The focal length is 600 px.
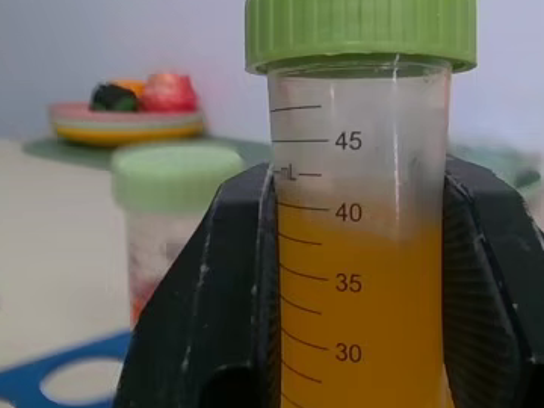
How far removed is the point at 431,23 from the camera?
3.01 inches

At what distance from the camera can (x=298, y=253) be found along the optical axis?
0.088m

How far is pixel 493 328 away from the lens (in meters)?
0.064

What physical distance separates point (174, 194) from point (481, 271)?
4.02 inches

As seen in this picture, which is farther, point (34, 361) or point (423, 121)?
point (34, 361)

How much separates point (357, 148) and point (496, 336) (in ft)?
0.098

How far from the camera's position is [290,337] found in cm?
9.1

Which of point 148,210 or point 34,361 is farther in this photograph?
point 34,361

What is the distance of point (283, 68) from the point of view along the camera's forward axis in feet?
0.274

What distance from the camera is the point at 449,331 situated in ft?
0.274

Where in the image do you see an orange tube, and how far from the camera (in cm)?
(358, 284), 8.4 cm

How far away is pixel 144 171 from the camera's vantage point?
157mm

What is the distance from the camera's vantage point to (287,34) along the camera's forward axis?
0.078 m

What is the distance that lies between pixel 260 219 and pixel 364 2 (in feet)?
0.102

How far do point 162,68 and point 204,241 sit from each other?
79.6 cm

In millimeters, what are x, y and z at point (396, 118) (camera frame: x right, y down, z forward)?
(17, -12, 80)

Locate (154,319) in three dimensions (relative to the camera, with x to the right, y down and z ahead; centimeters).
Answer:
(-1.2, 1.2, 6.5)
